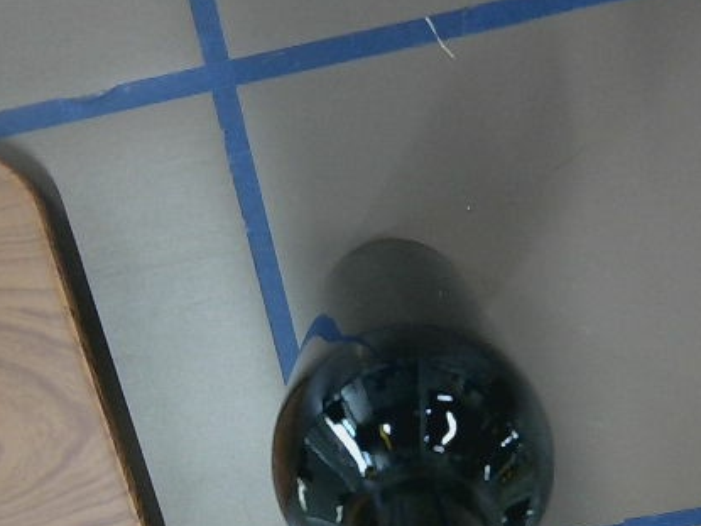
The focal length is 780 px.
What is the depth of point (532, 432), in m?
0.19
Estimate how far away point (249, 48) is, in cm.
30.3
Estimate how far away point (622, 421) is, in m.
0.35
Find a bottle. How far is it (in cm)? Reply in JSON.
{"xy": [412, 460], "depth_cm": 17.3}
